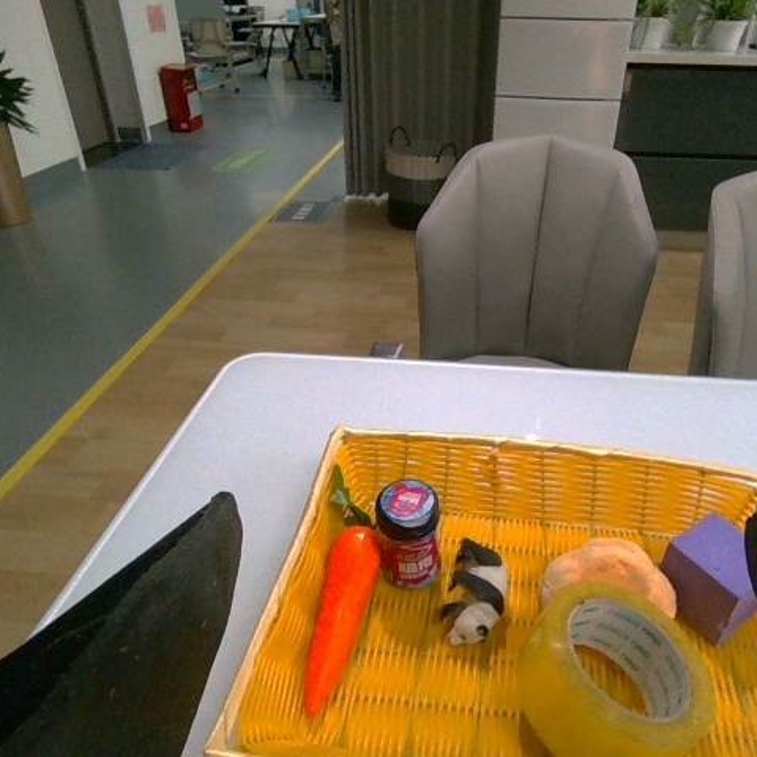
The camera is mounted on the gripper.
Specify the displacement of the fingertips to the tape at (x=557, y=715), resolved along the gripper's left-right, up-down and forward-back axes.
(a) left 6 centimetres / up 27 centimetres / forward 14 centimetres
(b) left 6 centimetres / down 27 centimetres / forward 14 centimetres
(c) right 6 centimetres / down 27 centimetres / forward 14 centimetres
(d) right 6 centimetres / up 27 centimetres / forward 14 centimetres
-> (c) right 6 centimetres / down 27 centimetres / forward 14 centimetres
